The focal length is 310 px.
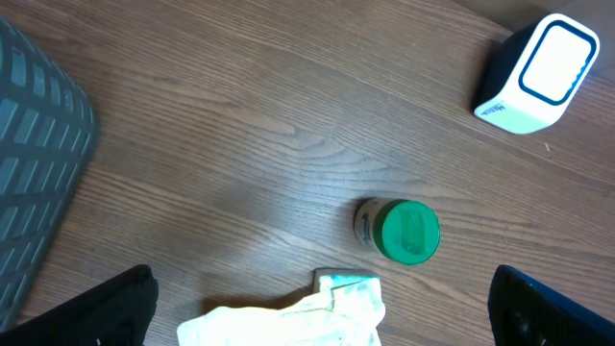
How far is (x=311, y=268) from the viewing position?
1.240 ft

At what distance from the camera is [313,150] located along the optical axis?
0.39 m

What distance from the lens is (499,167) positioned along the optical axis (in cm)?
43.4

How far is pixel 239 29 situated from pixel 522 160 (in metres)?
0.42

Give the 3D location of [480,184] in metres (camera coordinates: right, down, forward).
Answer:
(0.237, 0.014, 0.428)

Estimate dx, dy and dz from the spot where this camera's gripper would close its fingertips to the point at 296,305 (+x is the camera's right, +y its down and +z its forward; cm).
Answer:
(-1.3, 11.1, 24.8)

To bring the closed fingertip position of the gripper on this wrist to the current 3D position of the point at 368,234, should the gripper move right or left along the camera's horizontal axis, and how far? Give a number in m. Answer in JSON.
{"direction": "right", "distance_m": 0.066}

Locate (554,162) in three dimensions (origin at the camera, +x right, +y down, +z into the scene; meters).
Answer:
(0.360, -0.016, 0.452)

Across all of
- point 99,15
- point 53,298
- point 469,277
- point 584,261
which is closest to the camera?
point 53,298

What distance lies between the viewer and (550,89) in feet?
1.22

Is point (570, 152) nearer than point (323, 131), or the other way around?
point (323, 131)

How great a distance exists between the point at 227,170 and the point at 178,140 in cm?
6.4

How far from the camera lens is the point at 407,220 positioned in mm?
313

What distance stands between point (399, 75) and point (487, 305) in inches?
14.82

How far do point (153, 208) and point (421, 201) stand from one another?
328mm

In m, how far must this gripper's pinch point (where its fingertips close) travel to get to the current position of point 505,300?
0.05

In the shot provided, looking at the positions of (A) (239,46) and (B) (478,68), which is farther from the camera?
(B) (478,68)

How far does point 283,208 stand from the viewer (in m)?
0.38

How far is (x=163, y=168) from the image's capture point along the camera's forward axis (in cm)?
35.2

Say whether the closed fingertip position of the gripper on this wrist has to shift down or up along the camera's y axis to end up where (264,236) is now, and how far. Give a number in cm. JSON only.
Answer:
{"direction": "down", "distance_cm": 4.1}

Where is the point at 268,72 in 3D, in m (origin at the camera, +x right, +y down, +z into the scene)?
(-0.049, -0.123, 0.380)

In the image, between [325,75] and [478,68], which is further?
[478,68]

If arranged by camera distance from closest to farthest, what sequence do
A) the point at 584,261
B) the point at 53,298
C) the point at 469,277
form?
the point at 53,298 → the point at 469,277 → the point at 584,261

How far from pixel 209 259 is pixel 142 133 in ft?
0.53

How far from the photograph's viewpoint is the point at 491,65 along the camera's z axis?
433 millimetres

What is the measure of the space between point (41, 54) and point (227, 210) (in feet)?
0.70

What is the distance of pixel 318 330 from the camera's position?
13.54 inches
